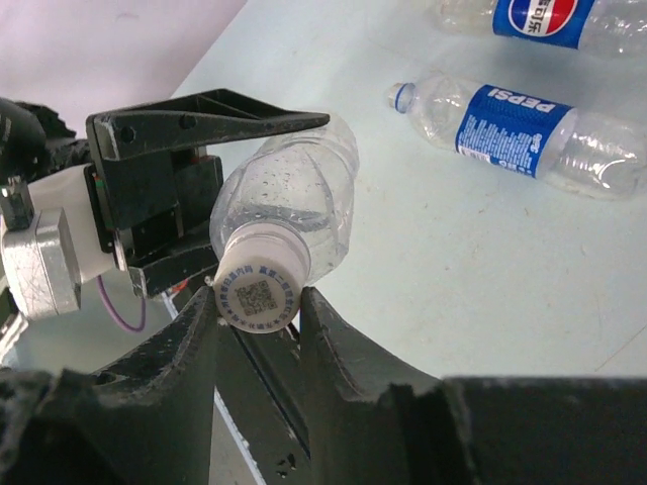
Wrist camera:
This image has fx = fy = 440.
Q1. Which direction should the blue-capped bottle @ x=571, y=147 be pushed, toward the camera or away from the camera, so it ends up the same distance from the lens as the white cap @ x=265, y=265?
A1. toward the camera

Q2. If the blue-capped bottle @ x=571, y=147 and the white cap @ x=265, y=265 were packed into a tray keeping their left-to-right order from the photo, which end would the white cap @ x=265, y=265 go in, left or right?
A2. left

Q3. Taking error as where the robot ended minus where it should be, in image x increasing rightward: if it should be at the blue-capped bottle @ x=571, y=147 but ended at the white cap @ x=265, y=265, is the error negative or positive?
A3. negative

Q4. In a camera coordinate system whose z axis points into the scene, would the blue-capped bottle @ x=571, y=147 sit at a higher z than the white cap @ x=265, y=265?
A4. yes

